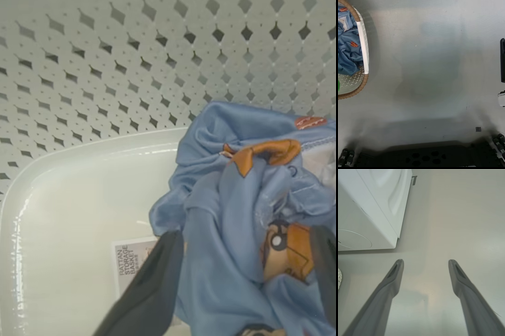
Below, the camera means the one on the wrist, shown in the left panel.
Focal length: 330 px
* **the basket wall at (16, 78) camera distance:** 178mm
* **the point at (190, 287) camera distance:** 131mm
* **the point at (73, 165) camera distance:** 237mm
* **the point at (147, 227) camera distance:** 220mm
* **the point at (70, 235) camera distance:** 228mm
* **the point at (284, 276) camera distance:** 121mm
